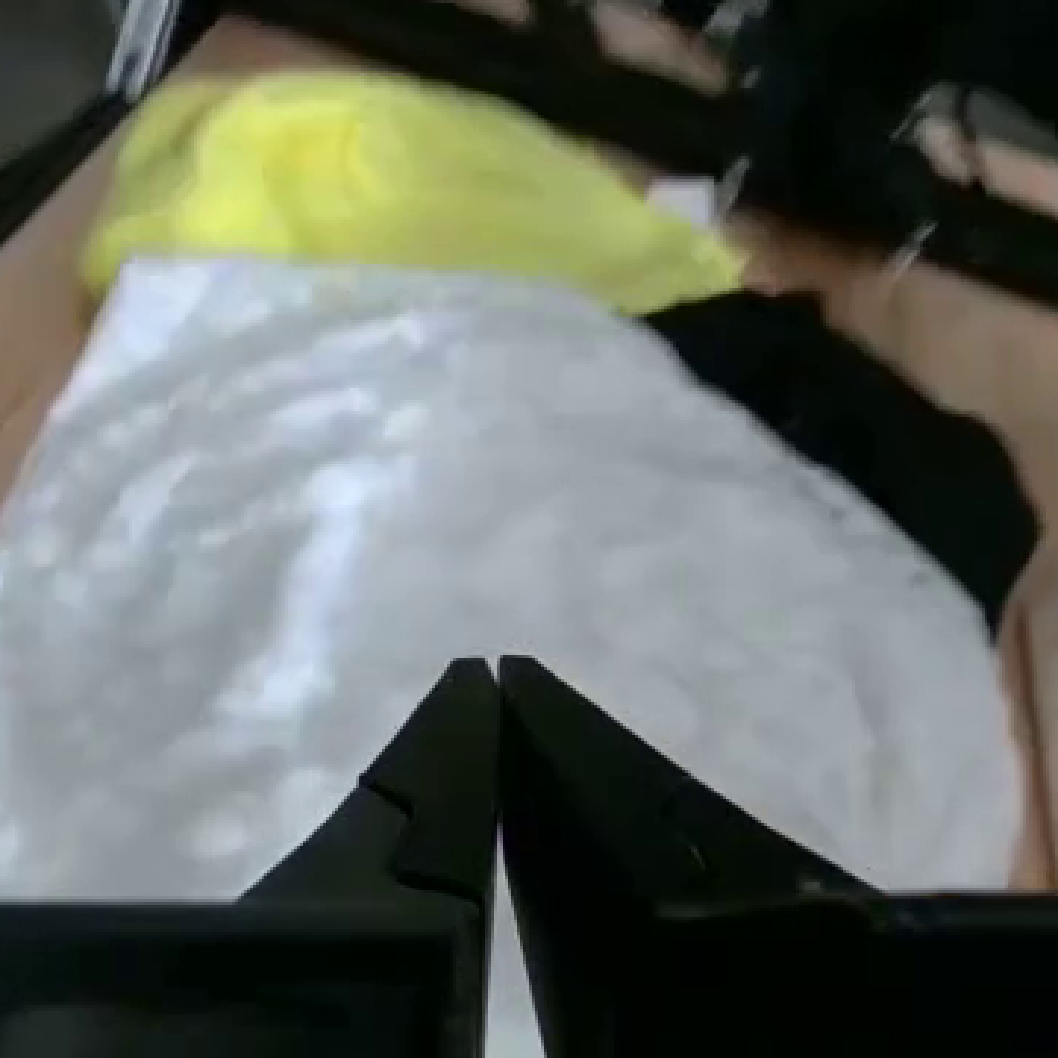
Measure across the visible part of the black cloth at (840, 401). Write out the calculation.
Real span ≈ 15.8 cm
Edge pixels: (718, 298), (1028, 560)
Span in the image = sqrt((1028 - 718)^2 + (560 - 298)^2) = 406 px
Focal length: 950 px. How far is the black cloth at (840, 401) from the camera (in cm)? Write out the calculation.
Depth = focal length * real span / span in the image = 950 * 15.8 / 406 = 37.0 cm
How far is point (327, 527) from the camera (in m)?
0.271
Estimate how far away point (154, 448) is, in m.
0.300
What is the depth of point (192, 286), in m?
0.342
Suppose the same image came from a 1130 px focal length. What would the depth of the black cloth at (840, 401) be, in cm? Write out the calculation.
Depth = focal length * real span / span in the image = 1130 * 15.8 / 406 = 44.0 cm
